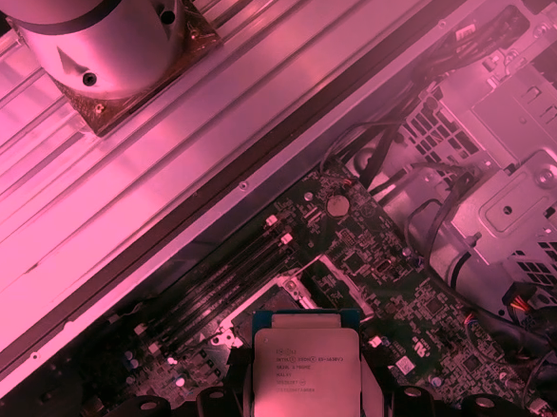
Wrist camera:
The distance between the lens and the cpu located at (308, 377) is 146 mm.
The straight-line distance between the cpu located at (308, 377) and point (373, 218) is 214 mm.
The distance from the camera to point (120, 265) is 192 mm.
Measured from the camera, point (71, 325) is 191 mm away.
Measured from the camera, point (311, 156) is 301 mm away.
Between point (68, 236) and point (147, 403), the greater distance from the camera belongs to point (68, 236).
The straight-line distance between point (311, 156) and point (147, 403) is 233 mm.
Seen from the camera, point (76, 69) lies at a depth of 342 mm.
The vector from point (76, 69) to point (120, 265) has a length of 238 mm.
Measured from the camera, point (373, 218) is 339 mm away.
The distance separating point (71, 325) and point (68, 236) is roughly 210 mm.
